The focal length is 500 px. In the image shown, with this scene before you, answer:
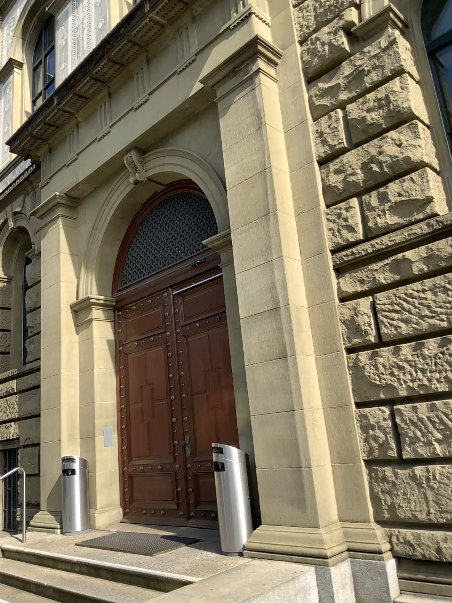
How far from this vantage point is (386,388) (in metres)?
4.43

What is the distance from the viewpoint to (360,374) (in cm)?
462

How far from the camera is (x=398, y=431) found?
4.32m

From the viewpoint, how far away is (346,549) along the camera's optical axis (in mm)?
4344

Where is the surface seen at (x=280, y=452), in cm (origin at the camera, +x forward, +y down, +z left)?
(482, 151, -53)

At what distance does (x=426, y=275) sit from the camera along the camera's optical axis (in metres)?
4.35

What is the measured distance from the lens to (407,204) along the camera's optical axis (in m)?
4.61

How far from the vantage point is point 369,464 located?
4492 millimetres

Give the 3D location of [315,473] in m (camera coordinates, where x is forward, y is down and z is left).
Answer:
(4.47, 1.59, -0.81)

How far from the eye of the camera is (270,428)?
4.94 meters

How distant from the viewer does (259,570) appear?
13.4ft

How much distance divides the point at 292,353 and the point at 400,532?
1769 millimetres

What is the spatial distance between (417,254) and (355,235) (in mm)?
694

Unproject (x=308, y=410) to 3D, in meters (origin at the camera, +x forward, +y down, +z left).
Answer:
(4.66, 1.06, -0.77)
